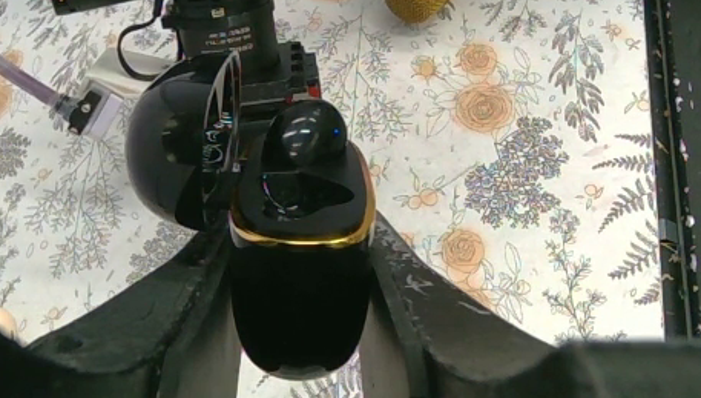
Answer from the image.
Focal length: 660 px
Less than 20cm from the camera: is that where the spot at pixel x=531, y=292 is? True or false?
False
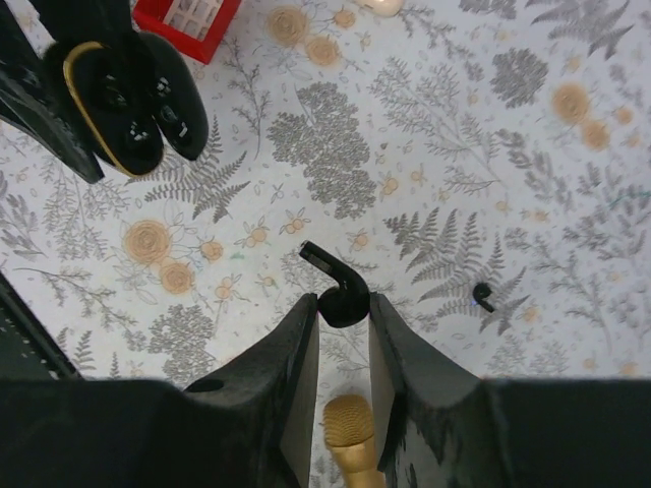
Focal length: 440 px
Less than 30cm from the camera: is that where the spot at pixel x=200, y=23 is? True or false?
False
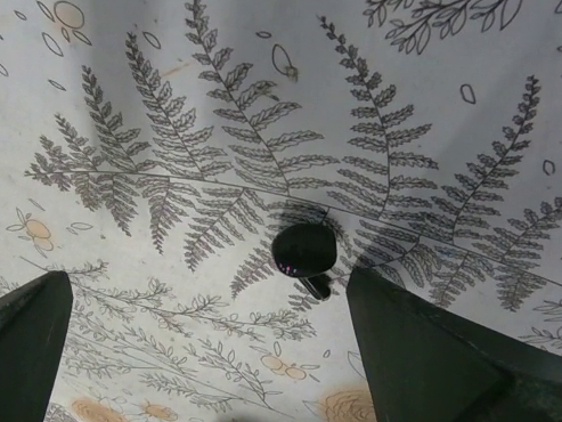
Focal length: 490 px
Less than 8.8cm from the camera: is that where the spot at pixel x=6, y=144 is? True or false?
False
